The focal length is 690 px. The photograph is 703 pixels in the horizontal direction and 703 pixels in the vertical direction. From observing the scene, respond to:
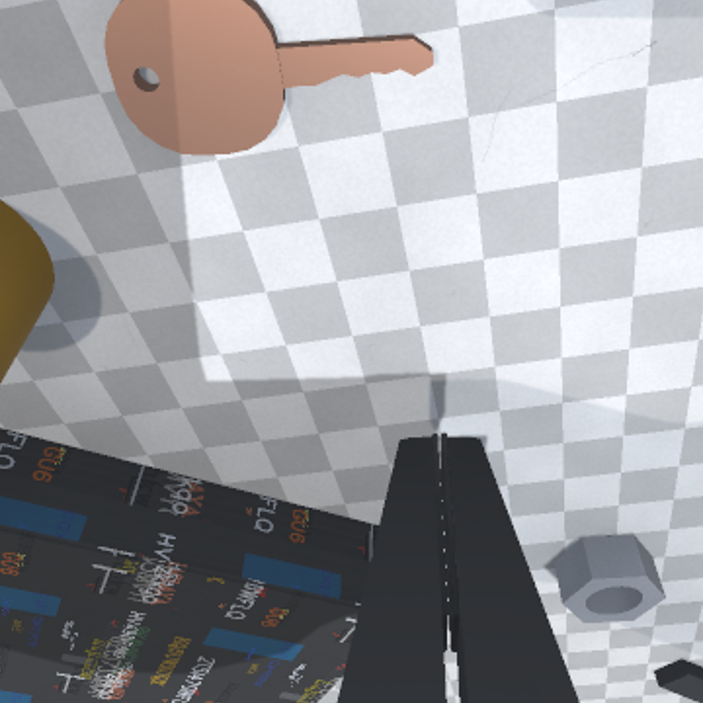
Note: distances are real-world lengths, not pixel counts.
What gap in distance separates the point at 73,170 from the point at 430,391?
0.285 ft

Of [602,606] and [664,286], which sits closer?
[664,286]

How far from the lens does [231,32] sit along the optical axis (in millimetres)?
106

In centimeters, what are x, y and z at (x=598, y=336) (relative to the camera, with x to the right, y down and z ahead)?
(5.4, -0.3, 14.8)

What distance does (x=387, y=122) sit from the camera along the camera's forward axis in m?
0.118

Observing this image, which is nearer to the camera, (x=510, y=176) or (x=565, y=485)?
(x=510, y=176)

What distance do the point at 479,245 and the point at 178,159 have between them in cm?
5.8

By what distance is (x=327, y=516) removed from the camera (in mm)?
194

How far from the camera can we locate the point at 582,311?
14.4 centimetres

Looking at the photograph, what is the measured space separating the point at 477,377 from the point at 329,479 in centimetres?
5.2

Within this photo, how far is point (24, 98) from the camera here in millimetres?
118

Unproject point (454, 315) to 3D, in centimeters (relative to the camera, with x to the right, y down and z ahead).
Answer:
(2.2, -0.8, 14.6)

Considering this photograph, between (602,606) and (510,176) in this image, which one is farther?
(602,606)

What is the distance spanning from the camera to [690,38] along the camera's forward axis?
10.6cm

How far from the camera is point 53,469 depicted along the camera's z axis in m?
0.172

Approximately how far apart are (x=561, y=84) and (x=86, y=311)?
0.339 ft

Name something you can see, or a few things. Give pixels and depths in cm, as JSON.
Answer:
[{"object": "plug", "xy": [694, 682], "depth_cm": 25.0}, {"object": "key", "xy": [225, 63], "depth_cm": 10.9}, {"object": "book", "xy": [84, 602], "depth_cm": 17.9}, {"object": "nut", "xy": [608, 569], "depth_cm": 19.1}]

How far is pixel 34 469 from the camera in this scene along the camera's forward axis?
17.1 centimetres
